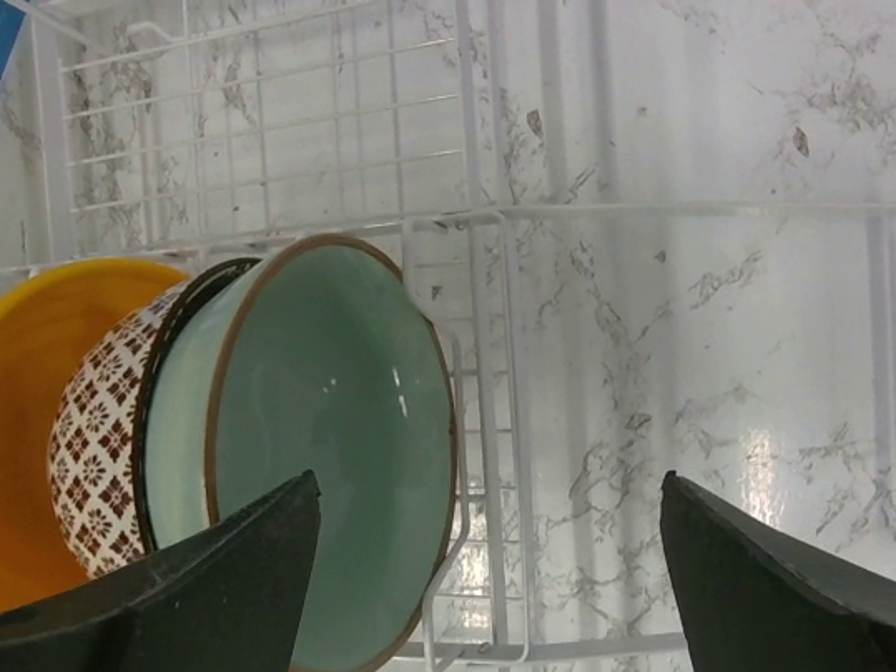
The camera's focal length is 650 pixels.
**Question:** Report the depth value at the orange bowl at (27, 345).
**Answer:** 17.5 cm.

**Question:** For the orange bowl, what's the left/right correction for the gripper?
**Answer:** 12.5 cm to the left.

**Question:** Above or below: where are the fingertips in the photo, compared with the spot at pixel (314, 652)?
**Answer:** Above.

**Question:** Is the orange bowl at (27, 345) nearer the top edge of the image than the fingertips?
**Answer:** Yes.

